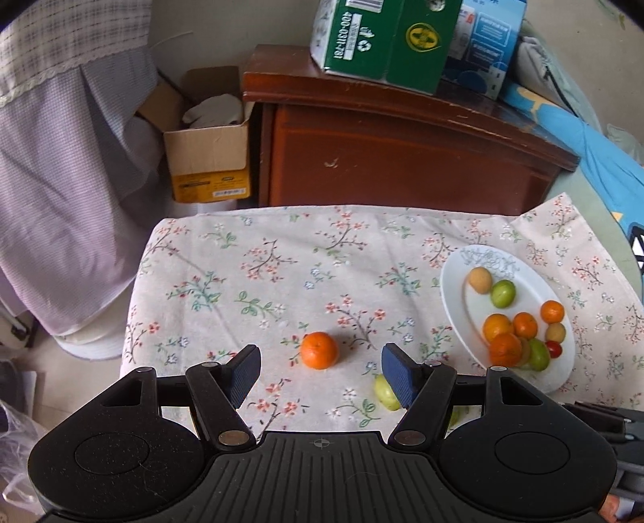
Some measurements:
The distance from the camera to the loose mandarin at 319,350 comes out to 222 mm.
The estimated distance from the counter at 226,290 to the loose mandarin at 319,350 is 110 mm.
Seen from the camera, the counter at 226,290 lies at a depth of 271 mm.
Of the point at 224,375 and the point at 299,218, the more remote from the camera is the point at 299,218.
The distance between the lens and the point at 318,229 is 340 mm.
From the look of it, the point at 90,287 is 381 mm from the camera.
